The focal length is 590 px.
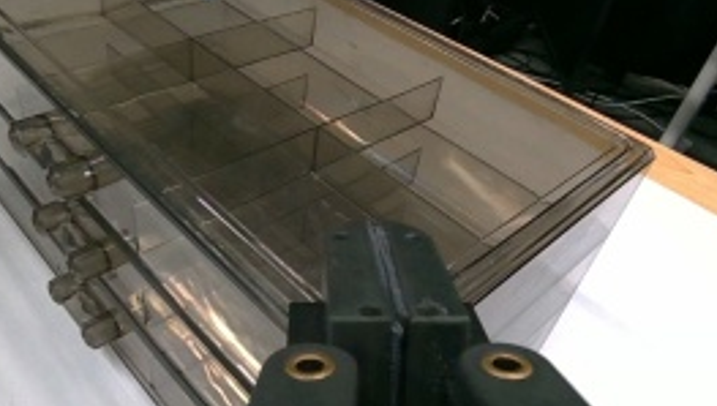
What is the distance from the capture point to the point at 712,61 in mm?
1464

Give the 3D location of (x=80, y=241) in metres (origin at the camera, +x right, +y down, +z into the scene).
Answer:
(-0.091, 0.012, 0.188)

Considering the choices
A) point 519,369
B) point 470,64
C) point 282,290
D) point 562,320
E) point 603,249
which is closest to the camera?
point 519,369

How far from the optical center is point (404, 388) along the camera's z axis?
78 millimetres

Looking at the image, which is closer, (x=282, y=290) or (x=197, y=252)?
(x=282, y=290)

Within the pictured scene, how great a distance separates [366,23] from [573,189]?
122 mm

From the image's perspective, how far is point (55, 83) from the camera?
164 mm

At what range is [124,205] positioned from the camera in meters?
0.153

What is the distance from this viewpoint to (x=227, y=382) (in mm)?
145

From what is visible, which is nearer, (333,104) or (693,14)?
(333,104)

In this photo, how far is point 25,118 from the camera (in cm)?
18.8

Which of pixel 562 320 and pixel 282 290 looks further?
pixel 562 320

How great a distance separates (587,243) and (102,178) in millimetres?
141

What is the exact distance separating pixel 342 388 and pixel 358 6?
20.9cm

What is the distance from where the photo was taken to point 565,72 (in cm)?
175.1

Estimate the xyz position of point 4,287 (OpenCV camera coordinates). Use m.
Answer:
(-0.144, 0.034, 0.230)

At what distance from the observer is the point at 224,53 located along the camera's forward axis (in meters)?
0.261

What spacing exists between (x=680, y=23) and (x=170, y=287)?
6.415 feet

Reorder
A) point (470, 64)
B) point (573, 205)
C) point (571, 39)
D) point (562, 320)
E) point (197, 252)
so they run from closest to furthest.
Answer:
point (197, 252)
point (573, 205)
point (470, 64)
point (562, 320)
point (571, 39)

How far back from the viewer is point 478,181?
0.227m

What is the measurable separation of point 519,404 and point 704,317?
26.1cm

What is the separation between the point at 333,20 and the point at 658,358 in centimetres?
20.0

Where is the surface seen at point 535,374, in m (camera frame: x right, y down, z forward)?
(0.020, 0.020, 0.069)
